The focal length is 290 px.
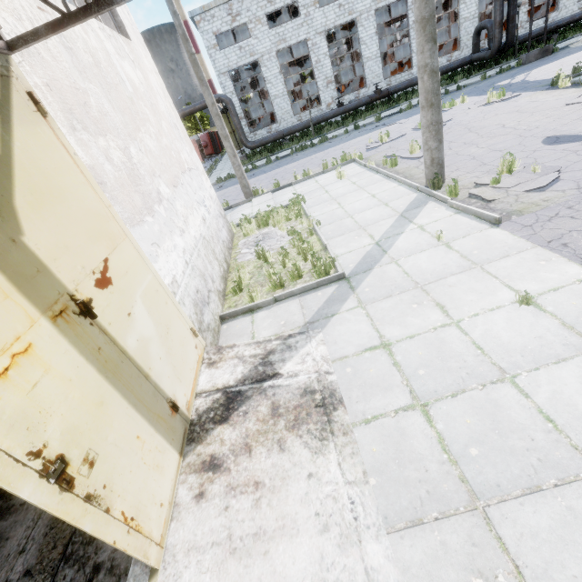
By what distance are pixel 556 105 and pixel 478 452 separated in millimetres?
13536

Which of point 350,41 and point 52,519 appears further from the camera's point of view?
point 350,41

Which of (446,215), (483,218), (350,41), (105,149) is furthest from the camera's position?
(350,41)

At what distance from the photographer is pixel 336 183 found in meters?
11.5

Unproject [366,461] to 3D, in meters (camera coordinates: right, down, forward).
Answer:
(0.78, 1.75, 2.99)

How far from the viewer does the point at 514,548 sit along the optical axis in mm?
2174

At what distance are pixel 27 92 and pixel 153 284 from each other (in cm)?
225

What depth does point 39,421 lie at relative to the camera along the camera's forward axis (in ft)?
6.31

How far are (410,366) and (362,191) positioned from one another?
7371mm

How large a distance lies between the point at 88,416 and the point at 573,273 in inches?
234

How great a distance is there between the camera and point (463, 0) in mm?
25156

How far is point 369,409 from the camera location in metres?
3.43

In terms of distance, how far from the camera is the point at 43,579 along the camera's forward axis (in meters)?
2.69

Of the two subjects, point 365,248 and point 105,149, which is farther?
point 365,248

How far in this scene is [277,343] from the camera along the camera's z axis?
468cm

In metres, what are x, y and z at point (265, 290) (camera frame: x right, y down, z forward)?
(-0.56, -0.01, 6.47)

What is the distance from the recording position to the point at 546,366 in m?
3.16

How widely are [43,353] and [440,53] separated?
132 feet

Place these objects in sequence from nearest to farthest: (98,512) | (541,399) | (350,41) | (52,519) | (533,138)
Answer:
(98,512), (541,399), (52,519), (533,138), (350,41)

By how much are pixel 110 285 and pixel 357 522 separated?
330cm

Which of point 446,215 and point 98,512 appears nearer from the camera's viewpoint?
point 98,512

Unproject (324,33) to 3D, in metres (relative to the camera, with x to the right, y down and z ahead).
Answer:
(2.88, -22.34, 25.22)

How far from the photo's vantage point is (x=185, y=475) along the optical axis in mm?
3090
